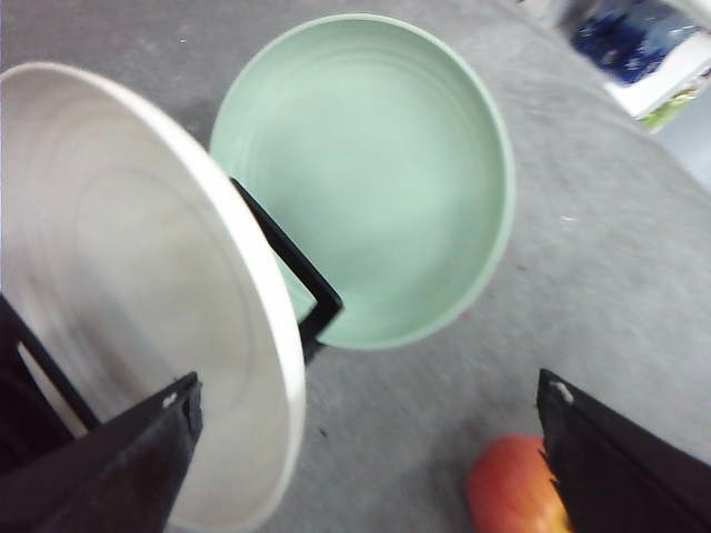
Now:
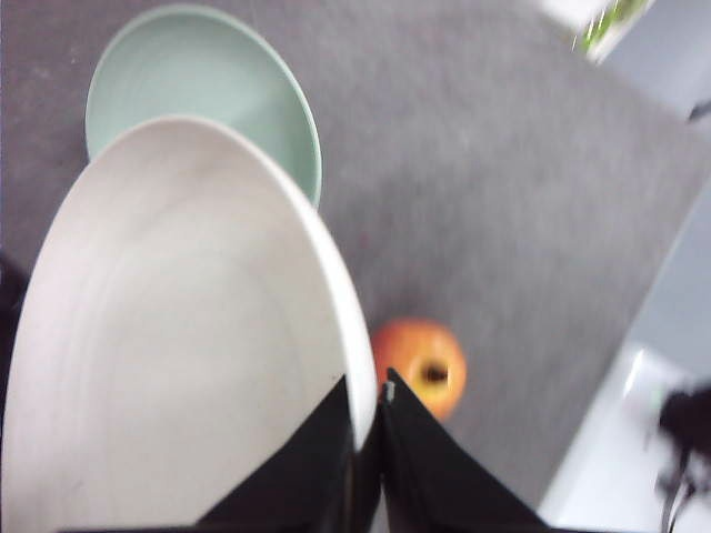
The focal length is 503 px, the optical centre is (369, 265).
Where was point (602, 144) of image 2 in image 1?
[692, 257]
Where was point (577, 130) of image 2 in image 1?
[669, 236]
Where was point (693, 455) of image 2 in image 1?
out of view
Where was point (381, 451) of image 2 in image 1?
on the gripper
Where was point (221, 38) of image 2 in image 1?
[421, 67]
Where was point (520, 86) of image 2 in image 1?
[618, 177]
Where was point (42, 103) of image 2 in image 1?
[143, 79]
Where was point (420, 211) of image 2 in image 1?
[522, 290]
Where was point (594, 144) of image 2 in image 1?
[685, 255]
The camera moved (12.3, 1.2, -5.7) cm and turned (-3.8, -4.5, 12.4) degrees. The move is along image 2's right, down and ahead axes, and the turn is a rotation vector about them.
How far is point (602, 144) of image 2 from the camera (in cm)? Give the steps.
Match in image 1: (692, 257)
Lens distortion: small
Corrected for the turn = (692, 257) rotated by (3.8, 4.5, -12.4) degrees = (740, 144)
Parallax in x = 740 - 602 = 138 px
Pixels from centre = 740 - 369 = 371 px
Depth = (focal length · move right - pixels from centre · move ahead) / parallax = (503 · 12.3 - 371 · (-5.7)) / 138 = (6186.9 - (-2114.7)) / 138 = 8301.6 / 138 = 60.2 cm
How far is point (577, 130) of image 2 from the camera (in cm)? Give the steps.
Match in image 1: (669, 236)
Lens distortion: small
Corrected for the turn = (669, 236) rotated by (3.8, 4.5, -12.4) degrees = (711, 128)
Parallax in x = 711 - 577 = 134 px
Pixels from centre = 711 - 369 = 342 px
Depth = (focal length · move right - pixels from centre · move ahead) / parallax = (503 · 12.3 - 342 · (-5.7)) / 134 = (6186.9 - (-1949.4)) / 134 = 8136.3 / 134 = 60.7 cm
